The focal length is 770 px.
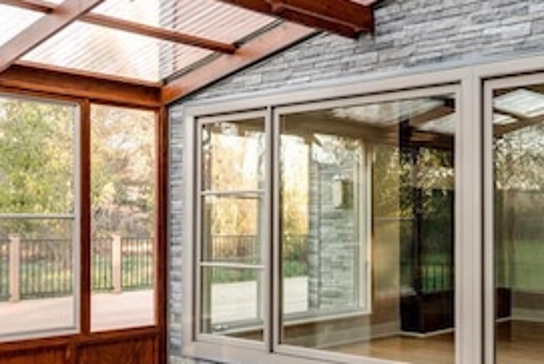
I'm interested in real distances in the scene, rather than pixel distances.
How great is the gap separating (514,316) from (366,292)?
1377mm

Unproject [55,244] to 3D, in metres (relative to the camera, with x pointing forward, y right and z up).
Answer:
(5.78, -1.64, -0.47)

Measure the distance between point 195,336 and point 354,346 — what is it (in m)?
1.49

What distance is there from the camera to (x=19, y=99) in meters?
5.64

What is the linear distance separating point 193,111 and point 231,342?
6.22 feet

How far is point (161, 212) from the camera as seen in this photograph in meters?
6.50

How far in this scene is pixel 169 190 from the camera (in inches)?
257

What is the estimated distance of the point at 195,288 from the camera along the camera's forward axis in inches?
249

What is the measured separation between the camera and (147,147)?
6.49 metres

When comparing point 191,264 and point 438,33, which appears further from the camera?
point 191,264

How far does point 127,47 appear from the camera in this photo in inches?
218

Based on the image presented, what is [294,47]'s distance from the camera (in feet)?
18.8

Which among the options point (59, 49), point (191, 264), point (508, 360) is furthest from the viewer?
point (191, 264)

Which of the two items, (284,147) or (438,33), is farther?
(284,147)

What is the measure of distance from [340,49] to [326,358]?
2.16 m

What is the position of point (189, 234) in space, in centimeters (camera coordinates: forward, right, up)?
(633, -68, -43)

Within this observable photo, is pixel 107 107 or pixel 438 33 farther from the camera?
pixel 107 107

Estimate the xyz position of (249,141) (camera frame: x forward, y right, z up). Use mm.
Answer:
(6069, -177, 311)

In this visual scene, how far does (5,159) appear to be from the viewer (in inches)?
219

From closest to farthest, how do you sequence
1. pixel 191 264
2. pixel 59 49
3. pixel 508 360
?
pixel 508 360
pixel 59 49
pixel 191 264

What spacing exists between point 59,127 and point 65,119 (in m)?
0.08

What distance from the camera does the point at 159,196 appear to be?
6.49 metres

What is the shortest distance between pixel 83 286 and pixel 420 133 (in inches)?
110
